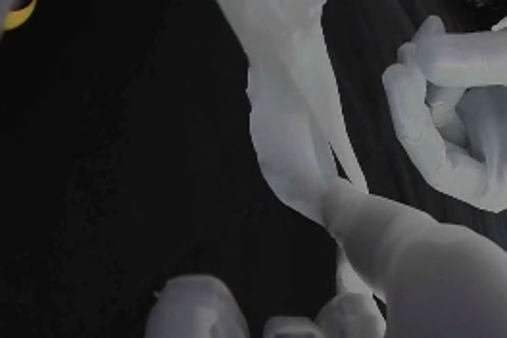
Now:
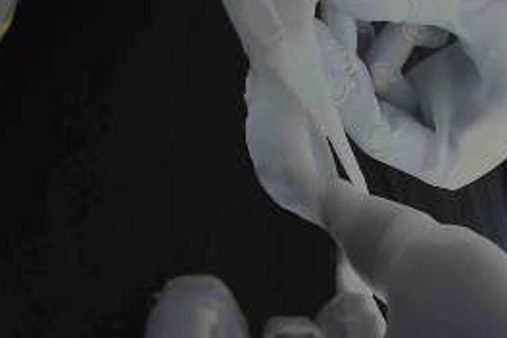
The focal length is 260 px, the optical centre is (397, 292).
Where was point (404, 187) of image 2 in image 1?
[417, 191]
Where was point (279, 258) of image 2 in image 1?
[295, 260]
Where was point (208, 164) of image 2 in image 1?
[225, 166]
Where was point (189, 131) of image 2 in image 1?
[206, 134]
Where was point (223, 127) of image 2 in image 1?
[240, 131]
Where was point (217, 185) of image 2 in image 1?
[234, 187]
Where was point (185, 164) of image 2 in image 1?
[202, 166]
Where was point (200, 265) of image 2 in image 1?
[217, 267]
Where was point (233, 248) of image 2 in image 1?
[250, 250]
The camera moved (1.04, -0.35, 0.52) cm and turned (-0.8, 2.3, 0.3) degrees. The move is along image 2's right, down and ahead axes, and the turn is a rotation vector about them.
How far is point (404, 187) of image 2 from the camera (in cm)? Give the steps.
Same point in image 1: (417, 191)
Lens distortion: too large to triangulate
Depth ≈ 99.8 cm
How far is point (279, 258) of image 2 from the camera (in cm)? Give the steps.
Same point in image 1: (295, 260)
Lens distortion: too large to triangulate
Depth ≈ 56.2 cm
